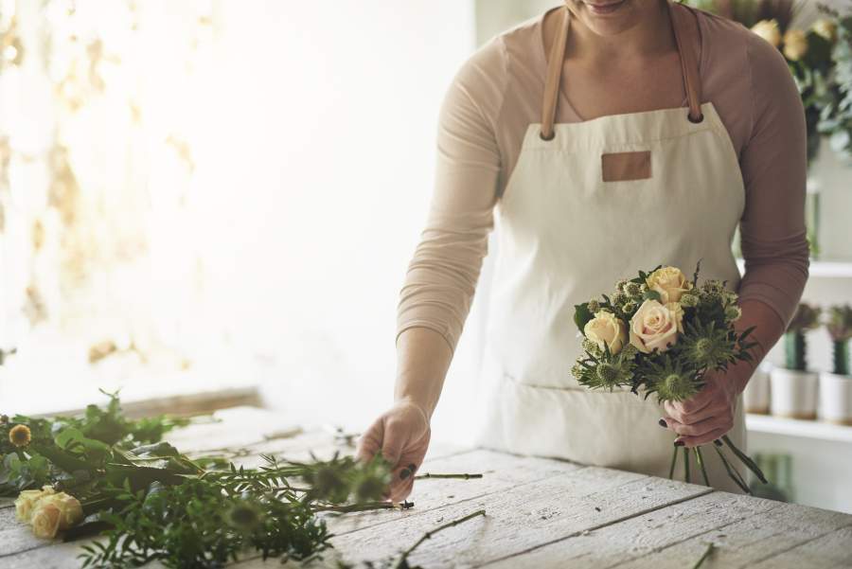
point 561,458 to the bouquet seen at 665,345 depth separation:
33 cm
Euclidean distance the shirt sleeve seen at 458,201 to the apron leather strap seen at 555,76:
21 cm
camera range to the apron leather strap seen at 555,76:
178 cm
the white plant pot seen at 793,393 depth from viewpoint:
238 cm
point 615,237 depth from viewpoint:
176 cm
